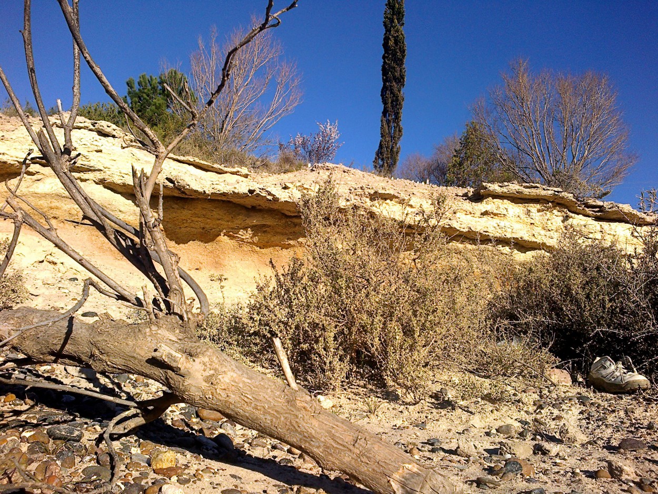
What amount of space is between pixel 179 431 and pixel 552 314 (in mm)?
4577

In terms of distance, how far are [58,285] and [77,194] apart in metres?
3.77

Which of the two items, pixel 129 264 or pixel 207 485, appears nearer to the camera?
pixel 207 485

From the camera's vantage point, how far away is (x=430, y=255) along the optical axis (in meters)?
4.61

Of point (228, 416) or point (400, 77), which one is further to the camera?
point (400, 77)

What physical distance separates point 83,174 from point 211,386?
531 cm

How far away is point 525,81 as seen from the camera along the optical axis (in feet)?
47.7

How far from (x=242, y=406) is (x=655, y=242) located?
5292 millimetres

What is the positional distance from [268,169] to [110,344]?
9519 millimetres

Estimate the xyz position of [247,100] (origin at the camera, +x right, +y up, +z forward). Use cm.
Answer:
(-265, 473, 1442)

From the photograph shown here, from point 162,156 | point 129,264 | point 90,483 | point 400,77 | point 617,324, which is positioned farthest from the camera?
point 400,77

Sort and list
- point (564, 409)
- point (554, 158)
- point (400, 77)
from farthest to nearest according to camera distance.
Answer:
1. point (400, 77)
2. point (554, 158)
3. point (564, 409)

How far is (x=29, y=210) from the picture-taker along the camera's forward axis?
251 inches

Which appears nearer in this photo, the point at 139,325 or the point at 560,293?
the point at 139,325

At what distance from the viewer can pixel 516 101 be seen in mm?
14797

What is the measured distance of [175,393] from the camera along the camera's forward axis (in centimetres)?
231

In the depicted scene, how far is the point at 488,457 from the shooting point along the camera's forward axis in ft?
9.74

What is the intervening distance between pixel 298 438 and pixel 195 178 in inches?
201

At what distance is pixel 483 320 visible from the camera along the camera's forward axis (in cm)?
525

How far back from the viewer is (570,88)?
1419 cm

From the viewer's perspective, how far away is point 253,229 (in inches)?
286

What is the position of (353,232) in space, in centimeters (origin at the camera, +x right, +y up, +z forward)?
(27, 16, 493)

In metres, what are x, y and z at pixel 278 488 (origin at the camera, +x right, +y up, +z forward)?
(-0.26, -1.26, 2.32)
